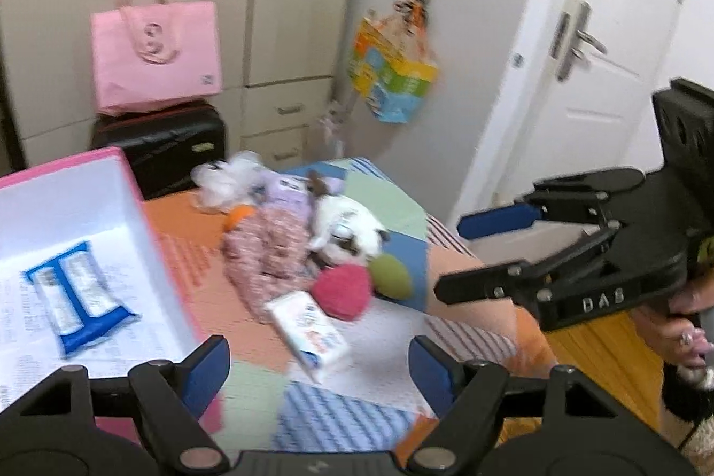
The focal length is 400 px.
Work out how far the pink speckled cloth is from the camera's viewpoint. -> Approx. 40.3 cm
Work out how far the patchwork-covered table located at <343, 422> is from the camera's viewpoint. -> Approx. 31.3 cm
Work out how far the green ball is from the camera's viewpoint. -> Approx. 40.1 cm
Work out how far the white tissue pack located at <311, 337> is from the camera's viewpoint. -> Approx. 34.6 cm
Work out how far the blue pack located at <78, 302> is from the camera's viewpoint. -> Approx. 33.3 cm
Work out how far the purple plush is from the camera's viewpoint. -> Approx. 48.8 cm
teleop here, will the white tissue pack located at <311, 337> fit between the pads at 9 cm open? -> Yes
